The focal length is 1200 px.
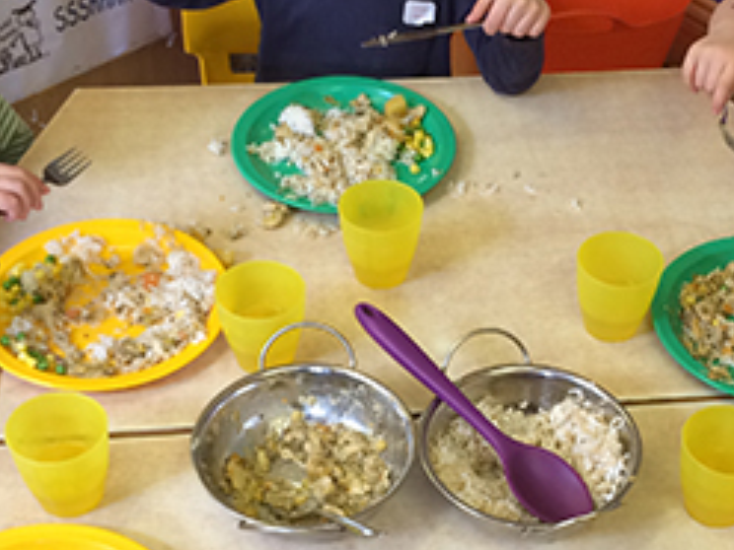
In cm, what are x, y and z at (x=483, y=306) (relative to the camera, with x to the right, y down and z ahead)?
(15, 4, 156)

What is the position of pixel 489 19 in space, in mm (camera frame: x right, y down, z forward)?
(192, -390, 1894)

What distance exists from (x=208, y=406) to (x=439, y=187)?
0.55 metres

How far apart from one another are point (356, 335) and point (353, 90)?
531 mm

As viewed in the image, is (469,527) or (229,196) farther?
(229,196)

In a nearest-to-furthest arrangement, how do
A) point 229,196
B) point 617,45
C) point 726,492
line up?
point 726,492 < point 229,196 < point 617,45

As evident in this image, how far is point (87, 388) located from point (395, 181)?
0.51 m

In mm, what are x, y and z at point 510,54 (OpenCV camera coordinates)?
(224, -337, 1895)

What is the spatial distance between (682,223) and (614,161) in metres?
0.17

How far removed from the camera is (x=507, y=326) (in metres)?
1.53

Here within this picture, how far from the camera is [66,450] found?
1.30 m

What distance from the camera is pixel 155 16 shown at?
9.70ft

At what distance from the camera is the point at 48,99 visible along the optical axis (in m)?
2.91

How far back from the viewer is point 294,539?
1287 mm

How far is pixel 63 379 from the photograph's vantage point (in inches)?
56.7

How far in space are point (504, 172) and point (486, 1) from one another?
297 mm

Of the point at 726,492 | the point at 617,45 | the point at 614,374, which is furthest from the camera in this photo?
the point at 617,45

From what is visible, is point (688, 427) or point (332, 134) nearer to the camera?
point (688, 427)

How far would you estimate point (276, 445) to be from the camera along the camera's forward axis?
1395 mm

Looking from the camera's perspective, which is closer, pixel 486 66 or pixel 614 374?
pixel 614 374

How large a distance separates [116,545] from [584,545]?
498 millimetres

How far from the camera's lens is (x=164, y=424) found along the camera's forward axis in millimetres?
1406

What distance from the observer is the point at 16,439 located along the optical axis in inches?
50.2
